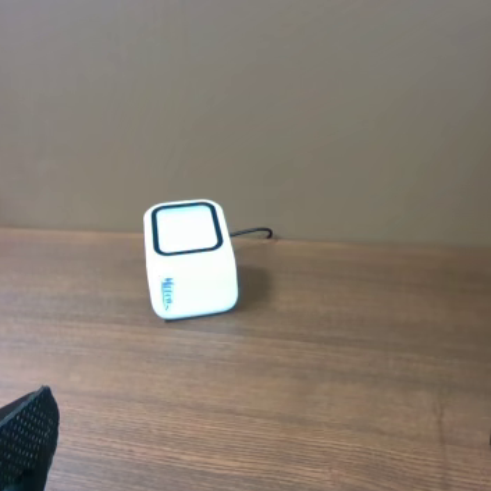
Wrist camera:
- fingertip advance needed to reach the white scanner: 13.5 inches
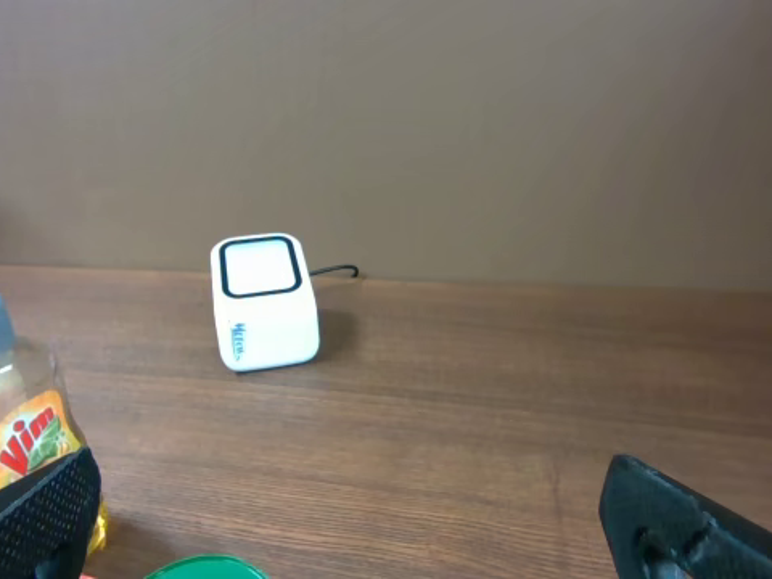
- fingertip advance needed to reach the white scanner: 13.7 inches
